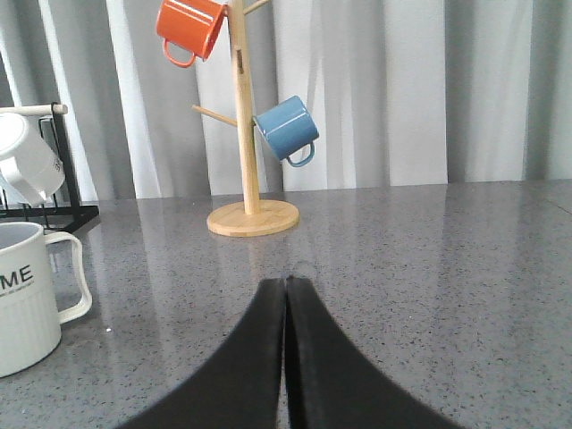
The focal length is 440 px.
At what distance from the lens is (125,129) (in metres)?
0.792

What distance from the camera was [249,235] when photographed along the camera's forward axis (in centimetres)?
57.7

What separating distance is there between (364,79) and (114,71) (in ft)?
1.400

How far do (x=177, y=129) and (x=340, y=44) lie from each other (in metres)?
0.313

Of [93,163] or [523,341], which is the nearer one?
[523,341]

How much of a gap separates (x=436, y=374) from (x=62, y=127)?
0.579m

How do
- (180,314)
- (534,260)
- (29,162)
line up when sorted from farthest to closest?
(29,162), (534,260), (180,314)

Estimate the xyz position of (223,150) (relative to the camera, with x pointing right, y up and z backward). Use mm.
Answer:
(-105, 95, -783)

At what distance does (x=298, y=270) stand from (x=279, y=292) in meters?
0.371

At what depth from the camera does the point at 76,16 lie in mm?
746

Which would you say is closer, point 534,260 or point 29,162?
point 534,260

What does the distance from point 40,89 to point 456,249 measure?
0.734m

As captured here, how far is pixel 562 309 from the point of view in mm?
369

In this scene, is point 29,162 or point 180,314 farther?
point 29,162

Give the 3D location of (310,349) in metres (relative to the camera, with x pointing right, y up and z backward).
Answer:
(0.005, -0.026, -0.078)

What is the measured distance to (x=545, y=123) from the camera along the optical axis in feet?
2.445

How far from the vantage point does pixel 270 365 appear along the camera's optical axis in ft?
0.241

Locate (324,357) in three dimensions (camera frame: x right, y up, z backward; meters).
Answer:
(0.007, -0.026, -0.076)

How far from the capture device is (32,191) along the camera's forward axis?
0.570 meters

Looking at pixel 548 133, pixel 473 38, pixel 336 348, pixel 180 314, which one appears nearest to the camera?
pixel 336 348

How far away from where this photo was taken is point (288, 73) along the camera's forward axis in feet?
2.388

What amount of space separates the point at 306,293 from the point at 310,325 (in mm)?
16

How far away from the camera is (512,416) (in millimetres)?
262
